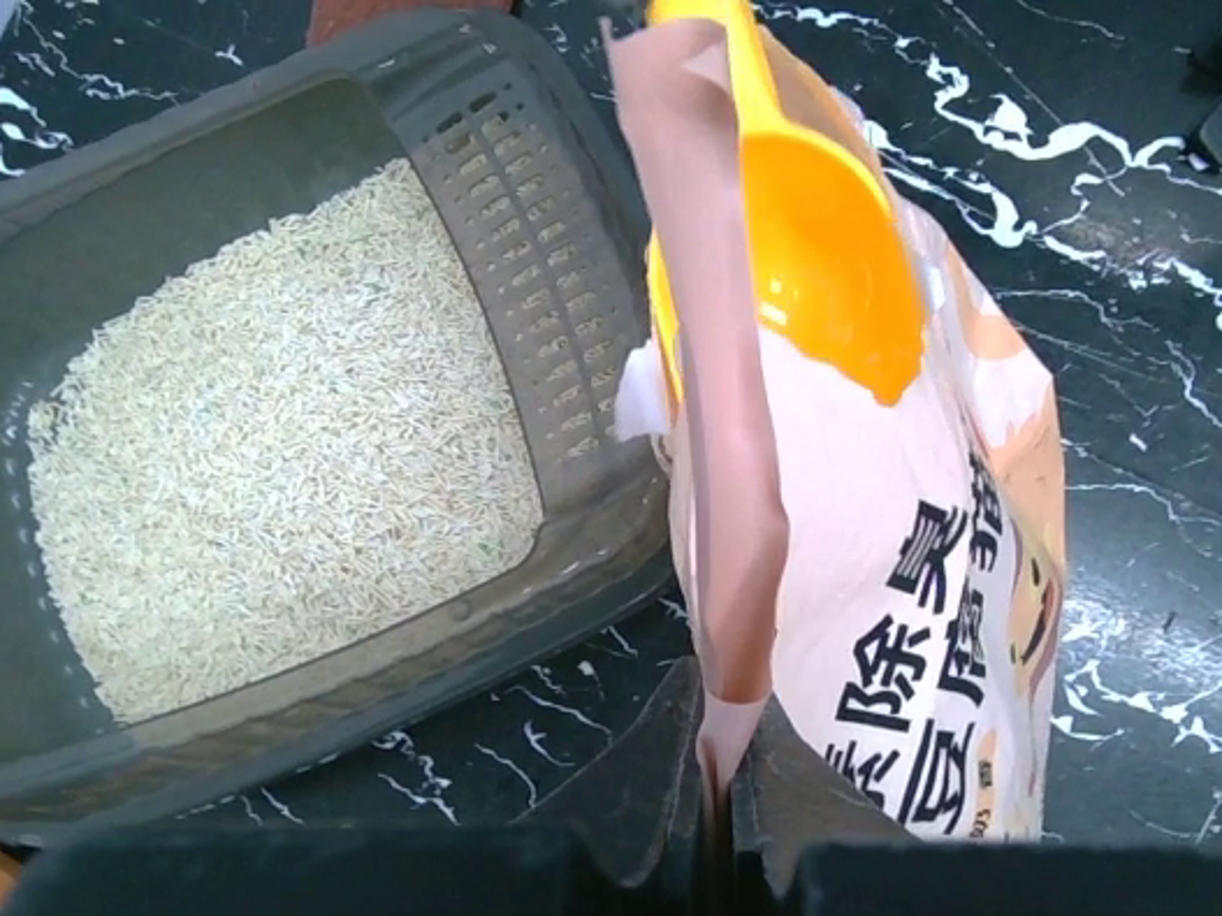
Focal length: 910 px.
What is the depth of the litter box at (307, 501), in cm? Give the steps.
Physical size ≈ 25.2 cm
Endpoints: (145, 125), (403, 721)
Apparent size = √((403 - 145)² + (721 - 125)²) = 649 px
Depth = focal length · physical size / apparent size = 910 · 25.2 / 649 = 35.3 cm
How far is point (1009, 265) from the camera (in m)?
0.391
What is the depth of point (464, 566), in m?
0.396
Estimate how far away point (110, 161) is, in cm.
34.9
